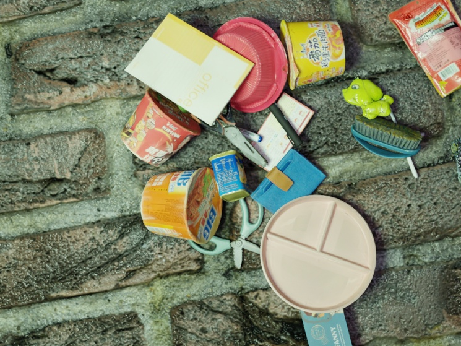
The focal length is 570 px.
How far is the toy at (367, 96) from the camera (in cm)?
115.7
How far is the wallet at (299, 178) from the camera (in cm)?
115.9
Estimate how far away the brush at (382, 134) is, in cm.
114.8
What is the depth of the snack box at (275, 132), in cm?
117.9
